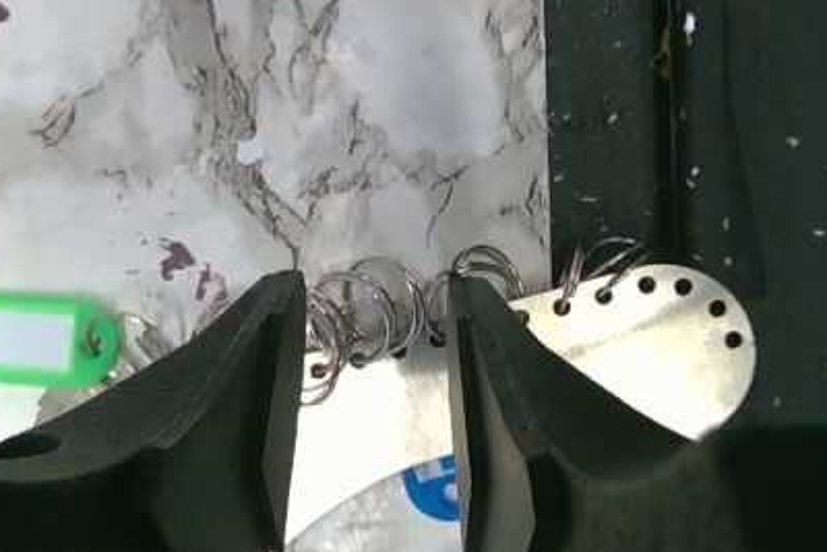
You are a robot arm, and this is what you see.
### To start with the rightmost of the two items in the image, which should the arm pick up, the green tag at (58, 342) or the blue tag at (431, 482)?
the blue tag

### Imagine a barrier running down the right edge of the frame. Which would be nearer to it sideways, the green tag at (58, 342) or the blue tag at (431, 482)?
the blue tag

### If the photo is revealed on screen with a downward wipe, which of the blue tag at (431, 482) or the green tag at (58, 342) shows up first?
the green tag

